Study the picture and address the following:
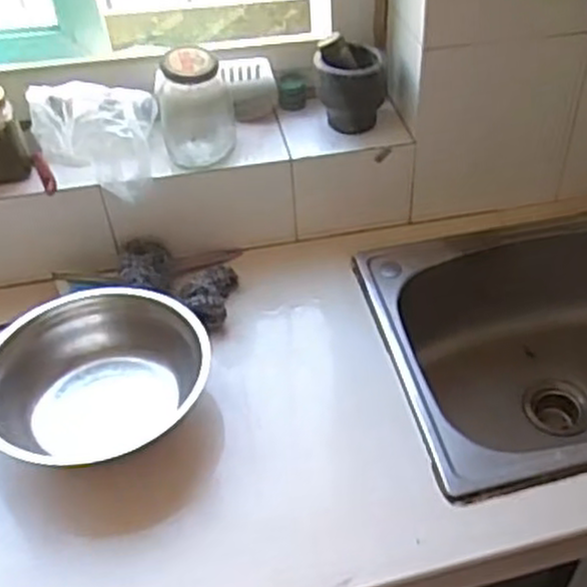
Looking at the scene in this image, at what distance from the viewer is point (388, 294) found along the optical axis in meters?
1.067

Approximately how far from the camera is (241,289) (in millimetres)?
1080

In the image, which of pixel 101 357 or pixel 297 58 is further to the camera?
pixel 297 58

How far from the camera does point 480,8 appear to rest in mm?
958

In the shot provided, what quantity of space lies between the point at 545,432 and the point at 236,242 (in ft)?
1.880

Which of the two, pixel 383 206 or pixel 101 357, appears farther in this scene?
pixel 383 206

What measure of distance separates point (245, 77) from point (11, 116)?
306 mm

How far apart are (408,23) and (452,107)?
0.485ft

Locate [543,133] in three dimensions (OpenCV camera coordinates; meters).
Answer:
(0.392, -0.250, 1.129)

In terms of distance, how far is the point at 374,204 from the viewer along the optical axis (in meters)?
1.131

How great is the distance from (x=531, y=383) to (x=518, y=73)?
0.492m

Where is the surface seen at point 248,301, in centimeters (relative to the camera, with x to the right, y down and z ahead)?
(-5.7, 1.0, 106.7)

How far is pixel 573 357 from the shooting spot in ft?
3.894

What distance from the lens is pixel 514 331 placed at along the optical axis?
1.224 metres

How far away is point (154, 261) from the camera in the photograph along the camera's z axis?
41.88 inches

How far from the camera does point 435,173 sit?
116.7 centimetres

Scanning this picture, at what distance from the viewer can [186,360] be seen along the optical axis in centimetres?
94.6

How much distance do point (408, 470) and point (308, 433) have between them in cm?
13.3

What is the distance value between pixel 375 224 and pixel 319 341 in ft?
0.833

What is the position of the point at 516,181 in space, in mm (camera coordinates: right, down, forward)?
(363, -181, 1176)
